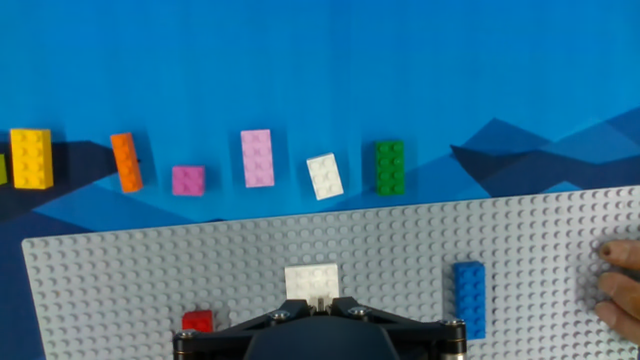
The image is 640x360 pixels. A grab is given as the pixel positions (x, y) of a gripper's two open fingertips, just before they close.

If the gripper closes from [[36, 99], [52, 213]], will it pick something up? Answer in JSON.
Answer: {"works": true}

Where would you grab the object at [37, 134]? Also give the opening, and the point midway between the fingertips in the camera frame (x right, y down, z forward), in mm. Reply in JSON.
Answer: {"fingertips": [[0, 157], [70, 158]], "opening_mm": 39, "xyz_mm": [-162, -16, 254]}

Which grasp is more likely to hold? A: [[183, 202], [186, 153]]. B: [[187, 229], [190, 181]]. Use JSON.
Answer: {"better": "A", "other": "finger_hits_object"}

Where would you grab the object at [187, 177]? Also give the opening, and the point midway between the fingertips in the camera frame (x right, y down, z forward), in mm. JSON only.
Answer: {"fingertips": [[155, 176], [224, 180]], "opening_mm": 39, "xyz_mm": [-77, -5, 262]}

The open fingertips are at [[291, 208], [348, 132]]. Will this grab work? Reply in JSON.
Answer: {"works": true}

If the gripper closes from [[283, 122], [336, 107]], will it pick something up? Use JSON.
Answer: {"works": false, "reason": "misses"}

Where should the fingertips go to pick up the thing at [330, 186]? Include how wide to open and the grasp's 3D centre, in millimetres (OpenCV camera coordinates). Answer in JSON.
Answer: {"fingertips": [[293, 183], [355, 166]], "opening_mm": 38, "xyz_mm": [0, -7, 267]}

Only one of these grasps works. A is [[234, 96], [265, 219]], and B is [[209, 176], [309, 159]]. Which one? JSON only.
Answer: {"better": "A", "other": "blocked"}

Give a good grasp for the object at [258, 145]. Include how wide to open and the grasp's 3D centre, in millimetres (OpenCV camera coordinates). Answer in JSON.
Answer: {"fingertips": [[225, 161], [291, 154]], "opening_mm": 38, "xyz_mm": [-38, -17, 263]}

